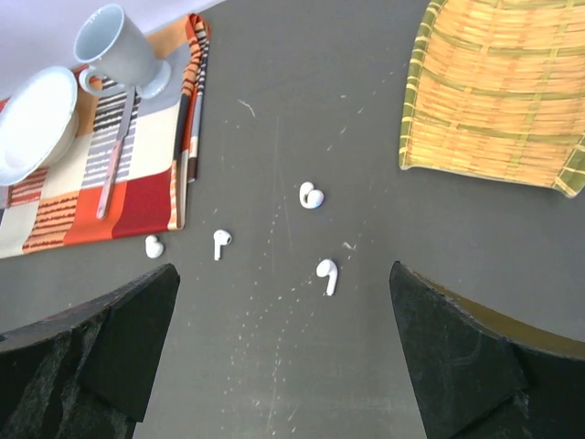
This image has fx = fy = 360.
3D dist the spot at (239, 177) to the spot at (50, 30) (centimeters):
47.5
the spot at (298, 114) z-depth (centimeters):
39.8
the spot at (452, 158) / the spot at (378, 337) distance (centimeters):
15.9
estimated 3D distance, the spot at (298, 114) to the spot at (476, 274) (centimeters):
24.3
